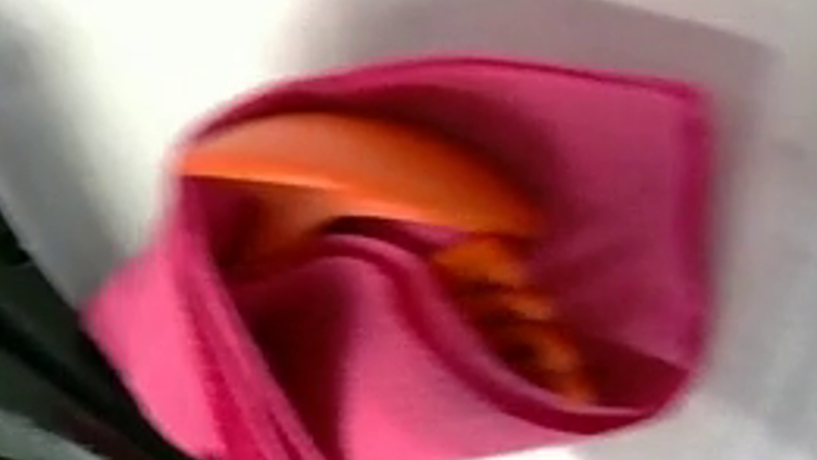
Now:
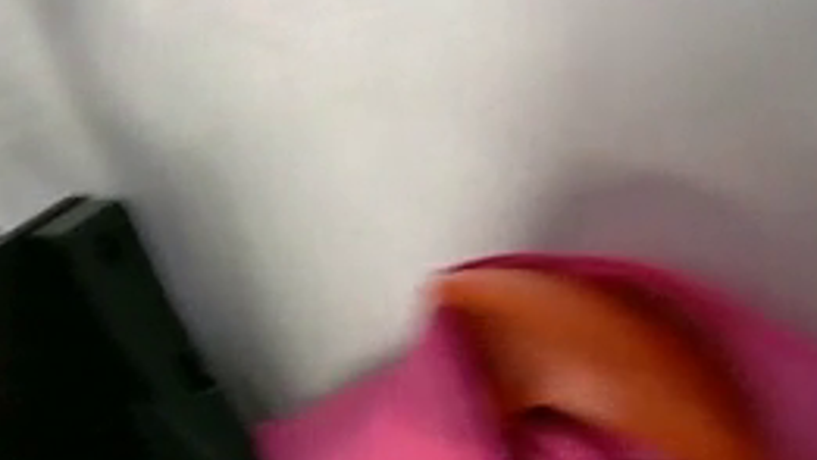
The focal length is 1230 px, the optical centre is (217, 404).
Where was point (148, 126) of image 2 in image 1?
out of view
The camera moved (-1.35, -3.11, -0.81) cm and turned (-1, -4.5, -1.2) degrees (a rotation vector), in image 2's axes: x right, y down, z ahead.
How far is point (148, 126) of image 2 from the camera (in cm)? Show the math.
Match in image 1: out of view, so can't triangulate
Depth: about 27.2 cm
